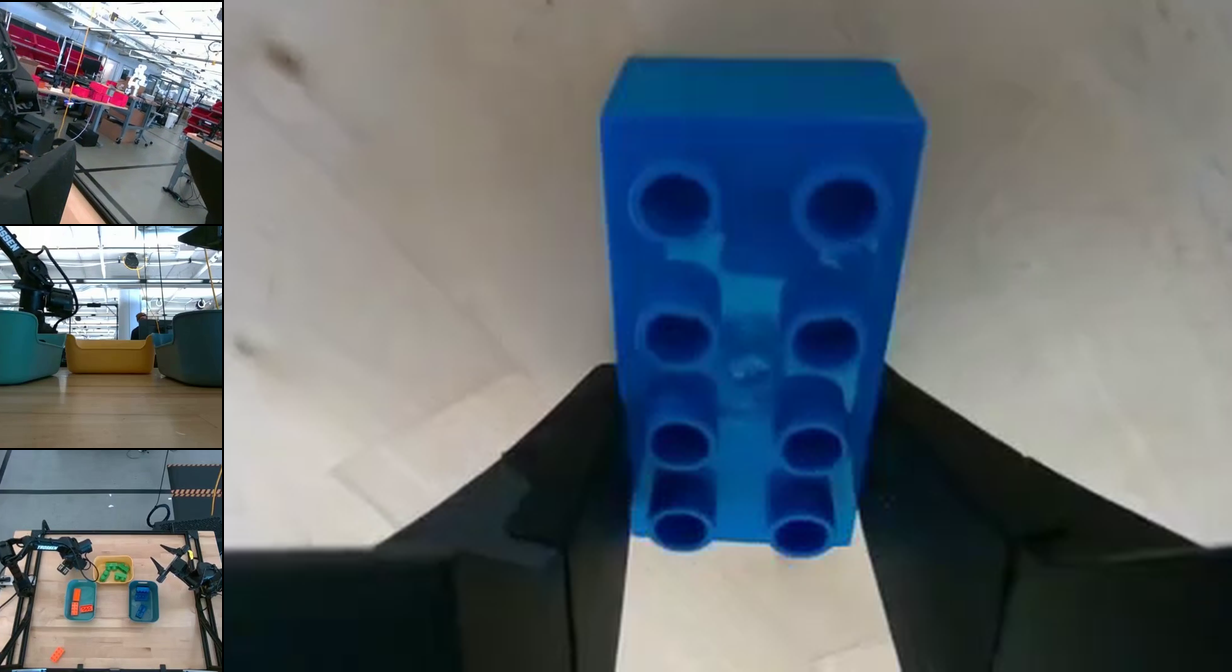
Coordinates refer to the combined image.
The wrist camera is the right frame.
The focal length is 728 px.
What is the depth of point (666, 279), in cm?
8.3
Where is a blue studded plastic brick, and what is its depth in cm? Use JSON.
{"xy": [753, 323], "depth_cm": 8.6}
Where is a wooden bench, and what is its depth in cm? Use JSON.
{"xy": [236, 202], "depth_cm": 11.2}
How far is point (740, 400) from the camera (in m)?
0.09
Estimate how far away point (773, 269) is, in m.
0.08
